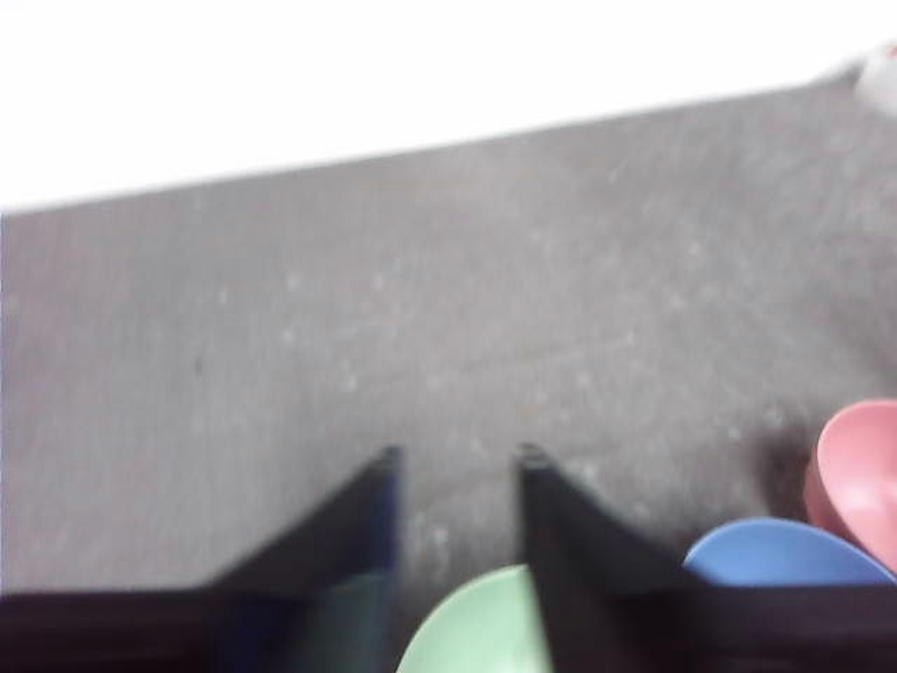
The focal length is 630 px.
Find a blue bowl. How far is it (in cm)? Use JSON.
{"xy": [784, 554], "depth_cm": 40.9}
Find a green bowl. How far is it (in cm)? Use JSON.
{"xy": [478, 633], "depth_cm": 37.1}
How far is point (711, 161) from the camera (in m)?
0.824
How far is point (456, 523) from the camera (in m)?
0.458
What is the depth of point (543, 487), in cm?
10.9
